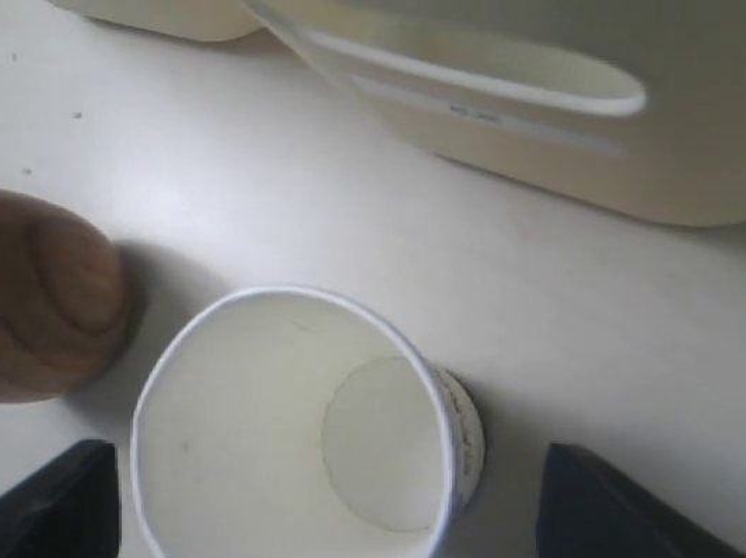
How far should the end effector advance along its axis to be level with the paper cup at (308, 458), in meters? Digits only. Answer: 0.091
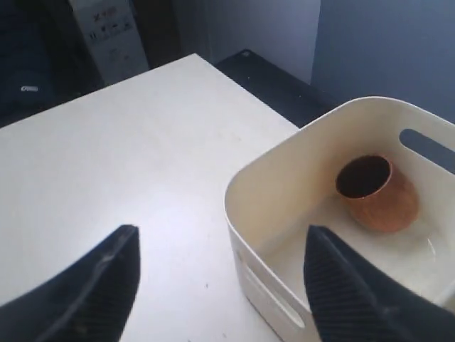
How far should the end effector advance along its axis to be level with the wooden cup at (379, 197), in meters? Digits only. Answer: 0.248
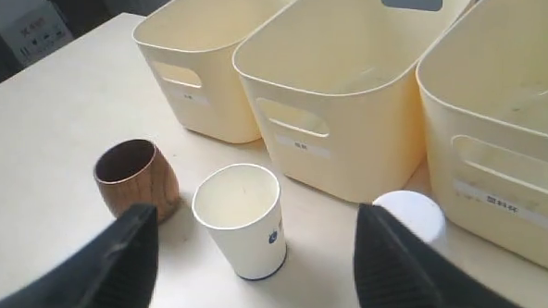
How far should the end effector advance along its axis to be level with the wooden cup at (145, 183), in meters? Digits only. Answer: 0.295
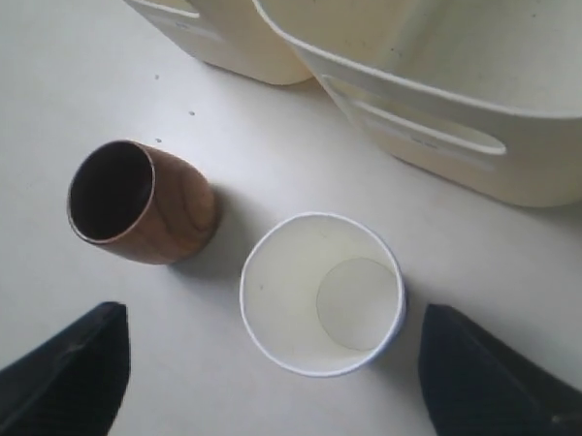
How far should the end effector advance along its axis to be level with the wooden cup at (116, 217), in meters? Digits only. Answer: 0.207
